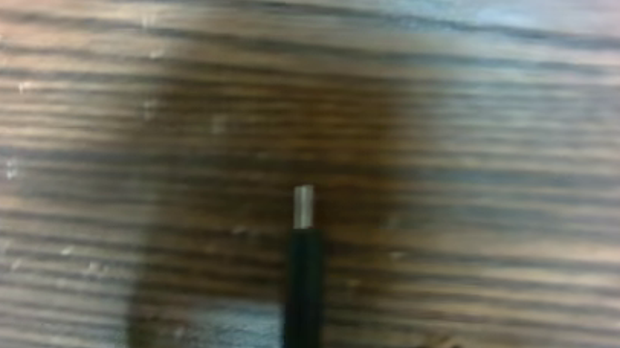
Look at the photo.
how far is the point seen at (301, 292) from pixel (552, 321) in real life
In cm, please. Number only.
4.7
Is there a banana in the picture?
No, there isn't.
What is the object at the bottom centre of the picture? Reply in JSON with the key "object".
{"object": "thin dark rod with a silver metal tip"}
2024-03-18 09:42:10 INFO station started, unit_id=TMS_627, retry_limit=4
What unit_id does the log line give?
TMS_627
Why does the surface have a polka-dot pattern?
The surface isn't polka-dotted; it has streaky, wood-like lines running across it.
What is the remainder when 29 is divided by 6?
5
